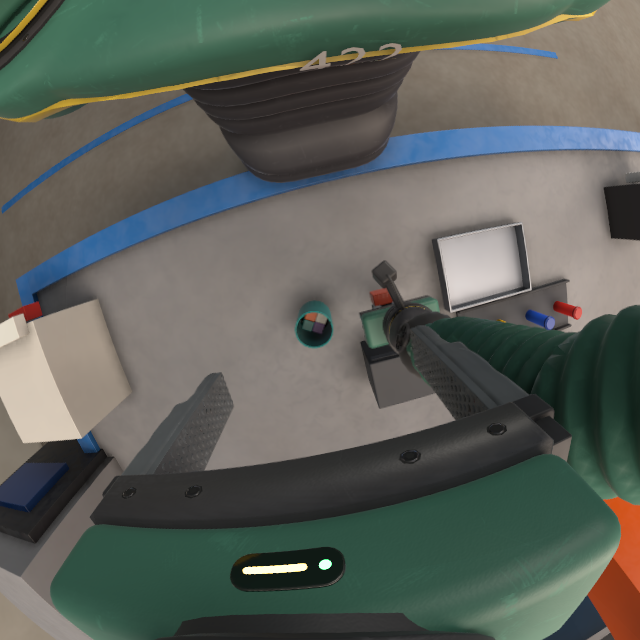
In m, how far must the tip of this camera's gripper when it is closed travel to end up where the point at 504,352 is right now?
0.104

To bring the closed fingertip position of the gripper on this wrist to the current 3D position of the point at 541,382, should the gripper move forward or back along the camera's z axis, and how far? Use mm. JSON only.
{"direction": "back", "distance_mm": 77}

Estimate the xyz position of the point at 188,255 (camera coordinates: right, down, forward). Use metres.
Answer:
(-0.268, -0.132, 0.615)

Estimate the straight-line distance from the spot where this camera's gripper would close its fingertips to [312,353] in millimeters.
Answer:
484

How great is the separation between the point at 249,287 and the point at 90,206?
1.466m

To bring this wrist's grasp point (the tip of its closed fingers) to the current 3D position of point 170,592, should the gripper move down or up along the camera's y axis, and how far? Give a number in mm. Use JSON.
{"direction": "down", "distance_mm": 17}

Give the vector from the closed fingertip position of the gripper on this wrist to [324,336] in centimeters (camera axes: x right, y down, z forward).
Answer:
(0.9, 0.2, 41.2)

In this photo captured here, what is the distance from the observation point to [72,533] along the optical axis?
18.74 inches

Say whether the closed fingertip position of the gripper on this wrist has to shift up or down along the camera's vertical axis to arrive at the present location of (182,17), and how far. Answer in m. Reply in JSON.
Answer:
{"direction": "up", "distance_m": 0.171}

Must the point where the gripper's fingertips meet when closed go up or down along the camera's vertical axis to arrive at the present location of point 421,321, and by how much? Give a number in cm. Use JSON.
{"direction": "up", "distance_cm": 2.7}

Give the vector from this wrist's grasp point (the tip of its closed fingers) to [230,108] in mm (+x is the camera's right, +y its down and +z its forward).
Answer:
(-116, -305, 166)

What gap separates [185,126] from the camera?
1.316m

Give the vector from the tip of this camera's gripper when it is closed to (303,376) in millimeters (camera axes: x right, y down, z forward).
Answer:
(-34, 91, 494)

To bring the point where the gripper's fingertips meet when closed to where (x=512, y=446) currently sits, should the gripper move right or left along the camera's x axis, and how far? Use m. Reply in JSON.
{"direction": "right", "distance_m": 0.040}

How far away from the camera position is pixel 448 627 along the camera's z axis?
2.7cm

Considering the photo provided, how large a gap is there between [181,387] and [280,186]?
1.591ft

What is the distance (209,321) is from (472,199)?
1.989 feet

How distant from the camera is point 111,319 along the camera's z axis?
2.114 ft

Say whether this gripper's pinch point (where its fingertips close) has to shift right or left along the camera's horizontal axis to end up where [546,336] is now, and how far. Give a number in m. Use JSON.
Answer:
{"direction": "right", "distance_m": 0.115}

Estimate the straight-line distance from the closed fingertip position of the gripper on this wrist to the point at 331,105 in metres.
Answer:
0.401
